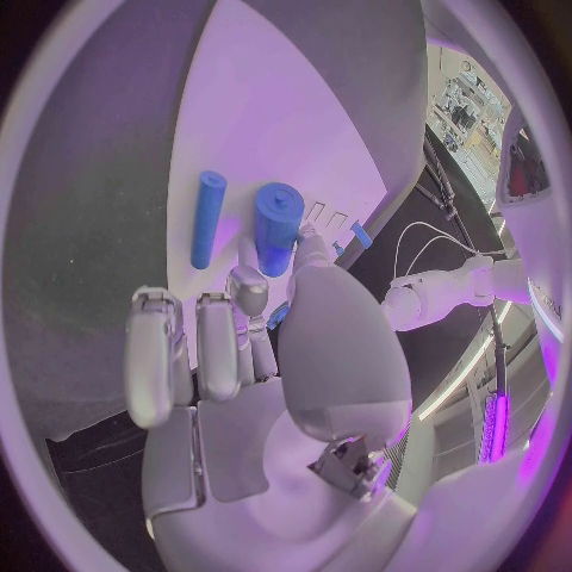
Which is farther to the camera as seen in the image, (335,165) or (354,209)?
(354,209)

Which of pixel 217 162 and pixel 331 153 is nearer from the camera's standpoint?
pixel 217 162

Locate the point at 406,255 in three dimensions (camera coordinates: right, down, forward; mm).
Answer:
(556, -103, 573)

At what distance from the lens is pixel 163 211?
2.91 inches

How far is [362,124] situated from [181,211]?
166 millimetres

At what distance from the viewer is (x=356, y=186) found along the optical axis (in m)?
0.19

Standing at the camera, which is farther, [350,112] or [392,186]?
[392,186]

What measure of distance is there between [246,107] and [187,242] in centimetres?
7.5

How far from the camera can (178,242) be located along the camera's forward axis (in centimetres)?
9.0

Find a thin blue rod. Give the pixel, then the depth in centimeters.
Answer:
[207, 218], 7.7 centimeters

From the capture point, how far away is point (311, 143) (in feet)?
0.33

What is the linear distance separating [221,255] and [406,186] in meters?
0.60

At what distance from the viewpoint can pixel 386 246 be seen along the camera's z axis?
24.44 inches

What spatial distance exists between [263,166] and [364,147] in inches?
4.98

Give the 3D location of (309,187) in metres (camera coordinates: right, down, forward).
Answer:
(0.026, -0.071, 0.134)

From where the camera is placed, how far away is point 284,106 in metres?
0.07

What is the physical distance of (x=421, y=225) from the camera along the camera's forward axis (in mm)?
520

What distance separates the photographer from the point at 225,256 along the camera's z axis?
132mm

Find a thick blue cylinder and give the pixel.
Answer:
(275, 225)
